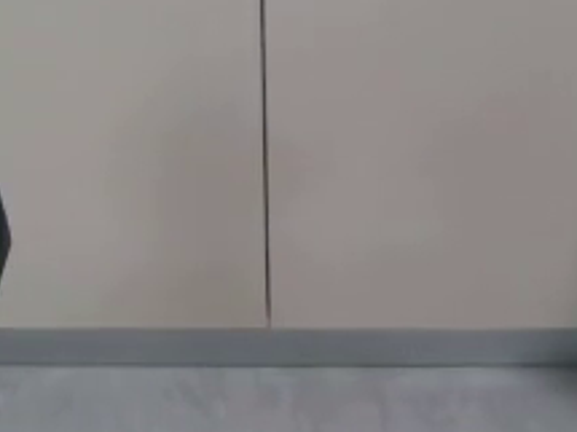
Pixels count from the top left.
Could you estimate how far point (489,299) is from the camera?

90.1 cm, roughly.

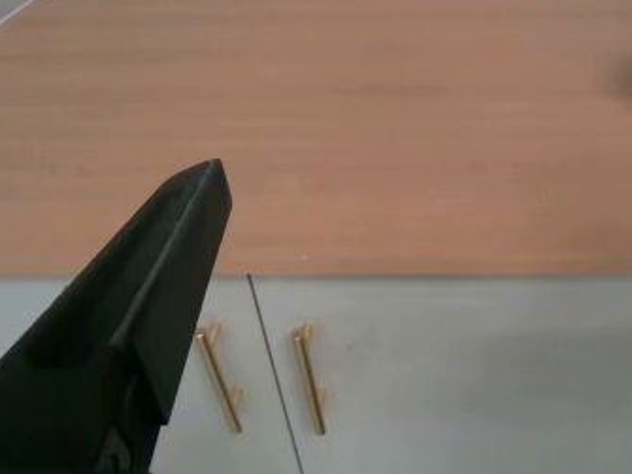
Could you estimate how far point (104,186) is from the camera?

57.0 cm, roughly.

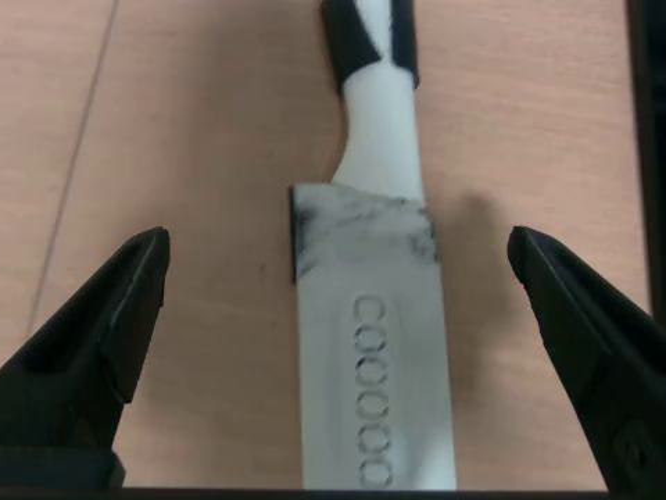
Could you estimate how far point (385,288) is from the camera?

14.1 cm, roughly.

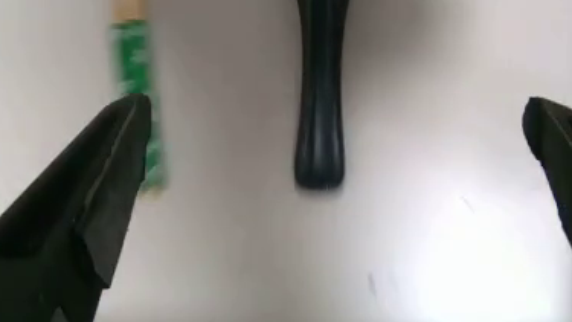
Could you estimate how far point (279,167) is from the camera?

24.0 cm, roughly.

